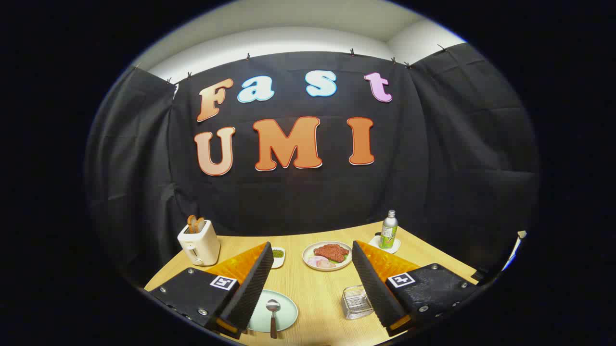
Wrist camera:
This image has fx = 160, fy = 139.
Prompt: Identify the one closer to the camera: the table at pixel (317, 288) or the small white saucer at pixel (393, 249).
Response: the table

Prompt: What is the depth value of point (353, 138)?
Response: roughly 34.0 in

Prompt: how far away is the table at pixel (317, 288) from the cream toaster at pixel (199, 242)
Response: roughly 17.5 in

Prompt: I need to know: is the cream toaster at pixel (199, 242) nearer the camera than point (214, 79) is?
Response: yes

